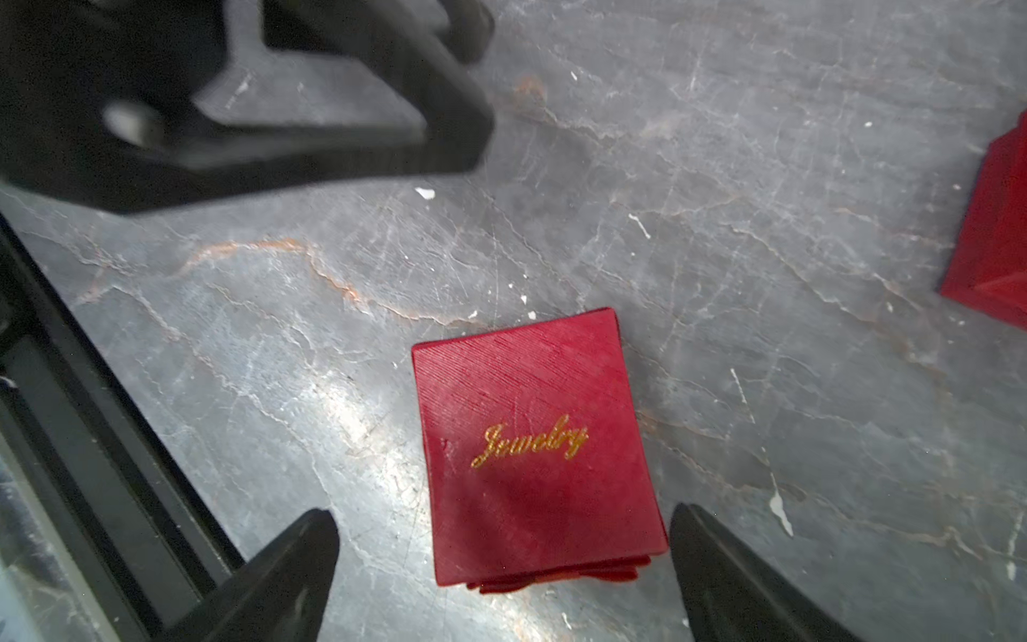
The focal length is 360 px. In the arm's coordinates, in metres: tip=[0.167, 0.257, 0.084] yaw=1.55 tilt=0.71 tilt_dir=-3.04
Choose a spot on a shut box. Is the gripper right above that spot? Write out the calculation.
Shut box: at (534, 444)
Going straight down, the gripper lands at: (516, 493)
Offset right in the picture ~ 0.008 m
Offset up in the picture ~ 0.016 m
Picture right, in the arm's axes = (cos(yaw), sin(yaw)) = (cos(1.55), sin(1.55)) = (0.021, 1.000)
Picture up, in the arm's axes = (-sin(yaw), cos(yaw)) = (-1.000, 0.021)
Move = offset right * picture right + offset up * picture up = 0.008 * (0.021, 1.000) + 0.016 * (-1.000, 0.021) = (-0.016, 0.008) m
New position = tip + move = (0.167, 0.257) + (-0.016, 0.008) = (0.151, 0.265) m
Distance to move = sqrt((-0.016)**2 + 0.008**2) = 0.018 m
Lined up (within 0.02 m)? 0.018 < 0.02, so yes
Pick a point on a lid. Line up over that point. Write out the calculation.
Lid: at (516, 377)
Going straight down, the gripper lands at: (516, 493)
Offset right in the picture ~ 0.001 m
Offset up in the picture ~ 0.039 m
Picture right, in the arm's axes = (cos(yaw), sin(yaw)) = (cos(1.55), sin(1.55)) = (0.021, 1.000)
Picture up, in the arm's axes = (-sin(yaw), cos(yaw)) = (-1.000, 0.021)
Move = offset right * picture right + offset up * picture up = 0.001 * (0.021, 1.000) + 0.039 * (-1.000, 0.021) = (-0.039, 0.002) m
New position = tip + move = (0.167, 0.257) + (-0.039, 0.002) = (0.128, 0.259) m
Distance to move = sqrt((-0.039)**2 + 0.002**2) = 0.039 m
Lined up already (within 0.02 m)? 0.039 >= 0.02, so no
